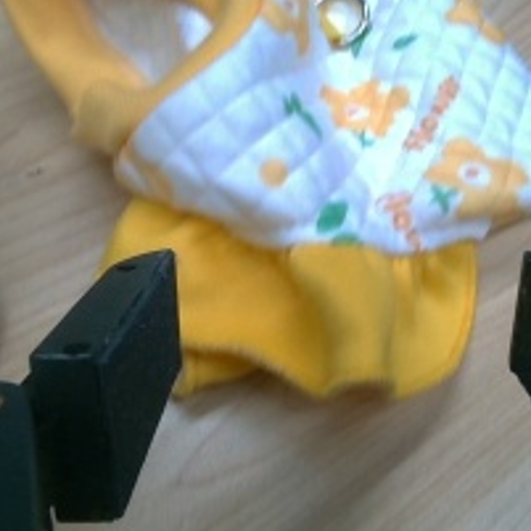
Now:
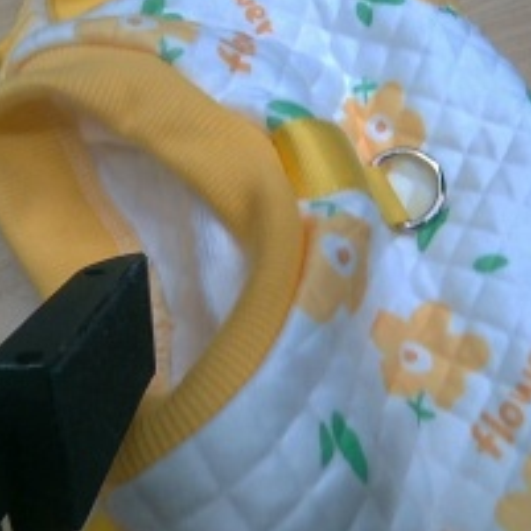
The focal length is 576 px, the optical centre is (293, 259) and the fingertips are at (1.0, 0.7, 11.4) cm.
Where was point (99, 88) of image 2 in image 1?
out of view
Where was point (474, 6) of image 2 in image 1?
out of view
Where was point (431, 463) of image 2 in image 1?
[376, 167]
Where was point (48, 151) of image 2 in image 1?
[61, 3]
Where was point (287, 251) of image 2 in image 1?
[247, 5]
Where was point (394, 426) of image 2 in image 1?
[343, 140]
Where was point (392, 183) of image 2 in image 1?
[329, 18]
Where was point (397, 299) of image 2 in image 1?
[340, 83]
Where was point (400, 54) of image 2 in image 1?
out of view
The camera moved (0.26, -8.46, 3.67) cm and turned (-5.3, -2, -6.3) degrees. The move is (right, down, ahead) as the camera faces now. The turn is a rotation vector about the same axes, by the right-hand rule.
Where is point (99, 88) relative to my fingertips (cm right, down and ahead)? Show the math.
Match in image 1: out of view, so can't triangulate
Depth by eye: about 12.9 cm
Right of the camera = (x - centre x) * depth / focal length = (99 - 293) * 12.9 / 576 = -4.3 cm
Down from the camera = (y - centre y) * depth / focal length = (88 - 259) * 12.9 / 576 = -3.8 cm
Offset = (right, down, depth) - fingertips = (-4.3, -3.8, 12.9) - (1.0, 0.7, 11.4) = (-5.3, -4.5, 1.5) cm
Would the fingertips close on that exact spot? no
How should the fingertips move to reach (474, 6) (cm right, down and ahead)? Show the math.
Match in image 1: out of view, so can't triangulate
Depth by eye: about 22.7 cm
Right of the camera = (x - centre x) * depth / focal length = (474 - 293) * 22.7 / 576 = 7.1 cm
Down from the camera = (y - centre y) * depth / focal length = (6 - 259) * 22.7 / 576 = -10.0 cm
Offset = (right, down, depth) - fingertips = (7.1, -10.0, 22.7) - (1.0, 0.7, 11.4) = (6.1, -10.7, 11.3) cm
Would the fingertips close on that exact spot? no
